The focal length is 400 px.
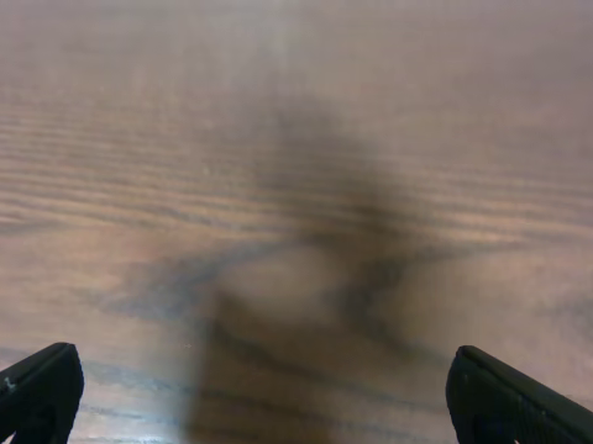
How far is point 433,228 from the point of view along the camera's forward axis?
21.4cm

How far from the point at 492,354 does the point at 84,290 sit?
196 millimetres

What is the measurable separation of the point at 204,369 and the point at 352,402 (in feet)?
0.223

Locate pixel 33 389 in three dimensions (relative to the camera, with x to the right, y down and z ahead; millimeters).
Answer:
(-51, 32, 72)

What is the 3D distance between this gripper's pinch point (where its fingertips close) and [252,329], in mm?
96

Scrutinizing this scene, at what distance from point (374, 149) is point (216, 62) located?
0.370 feet

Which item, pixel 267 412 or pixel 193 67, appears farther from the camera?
pixel 193 67

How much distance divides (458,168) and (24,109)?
0.840 ft

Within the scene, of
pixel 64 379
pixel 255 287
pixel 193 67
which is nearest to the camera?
pixel 64 379

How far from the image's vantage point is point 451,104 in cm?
24.6

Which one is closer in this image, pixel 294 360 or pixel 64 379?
pixel 64 379

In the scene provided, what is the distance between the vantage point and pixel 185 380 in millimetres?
177

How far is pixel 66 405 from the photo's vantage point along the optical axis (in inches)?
3.34

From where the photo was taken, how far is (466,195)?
0.733 feet

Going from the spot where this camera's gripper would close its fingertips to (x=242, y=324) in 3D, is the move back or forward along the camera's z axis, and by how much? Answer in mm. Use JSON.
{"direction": "forward", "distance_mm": 94}

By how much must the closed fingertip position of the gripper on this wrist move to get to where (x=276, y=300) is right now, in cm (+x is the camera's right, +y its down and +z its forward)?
(0.0, 0.4, 10.0)

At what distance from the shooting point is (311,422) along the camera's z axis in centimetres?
17.5

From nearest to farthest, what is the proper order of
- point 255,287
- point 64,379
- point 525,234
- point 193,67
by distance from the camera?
point 64,379 < point 255,287 < point 525,234 < point 193,67

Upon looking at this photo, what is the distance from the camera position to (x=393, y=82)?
0.821 feet

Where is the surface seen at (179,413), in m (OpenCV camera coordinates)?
(-0.052, 0.085, 0.172)

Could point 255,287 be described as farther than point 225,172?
No

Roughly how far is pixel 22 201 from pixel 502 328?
0.828ft

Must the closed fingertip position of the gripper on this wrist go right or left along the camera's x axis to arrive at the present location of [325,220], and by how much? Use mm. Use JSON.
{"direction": "right", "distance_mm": 24}

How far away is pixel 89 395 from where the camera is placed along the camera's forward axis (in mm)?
171

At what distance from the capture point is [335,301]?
0.644 ft

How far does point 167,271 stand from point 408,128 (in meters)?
0.156

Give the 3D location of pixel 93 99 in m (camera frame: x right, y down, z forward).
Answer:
(-0.123, -0.075, 0.232)
